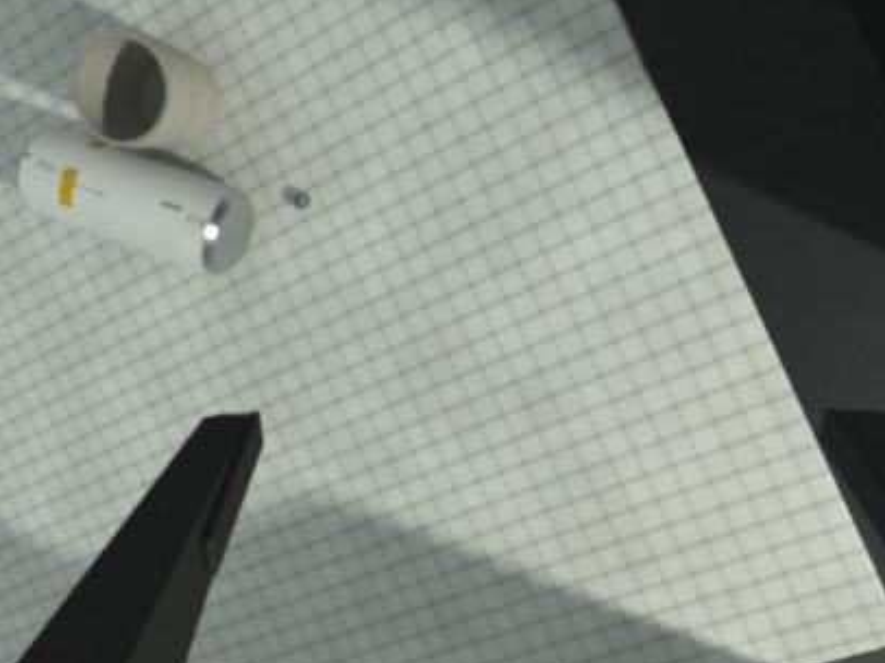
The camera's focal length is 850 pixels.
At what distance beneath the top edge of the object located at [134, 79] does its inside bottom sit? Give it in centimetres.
5.6
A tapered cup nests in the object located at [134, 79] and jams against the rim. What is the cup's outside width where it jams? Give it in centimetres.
5.5
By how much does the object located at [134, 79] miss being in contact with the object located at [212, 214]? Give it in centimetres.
0.8
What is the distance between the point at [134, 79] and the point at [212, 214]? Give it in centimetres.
10.9
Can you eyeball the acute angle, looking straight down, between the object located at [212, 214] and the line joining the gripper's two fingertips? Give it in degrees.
18
